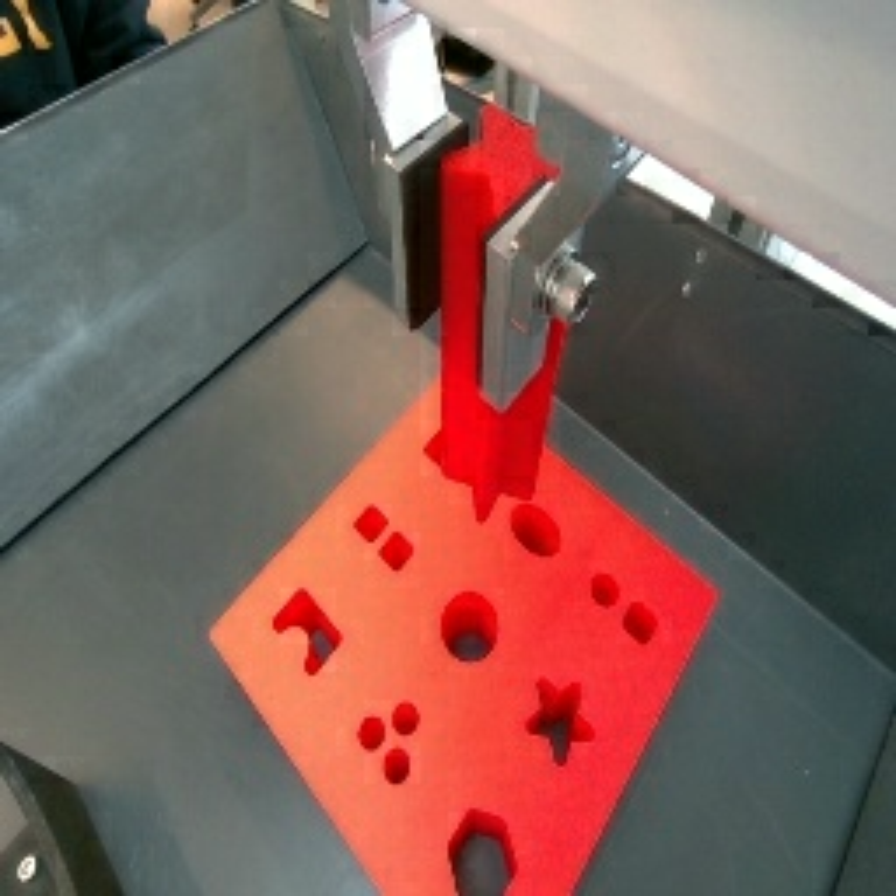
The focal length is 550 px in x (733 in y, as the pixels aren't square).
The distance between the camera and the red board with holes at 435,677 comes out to 33cm.
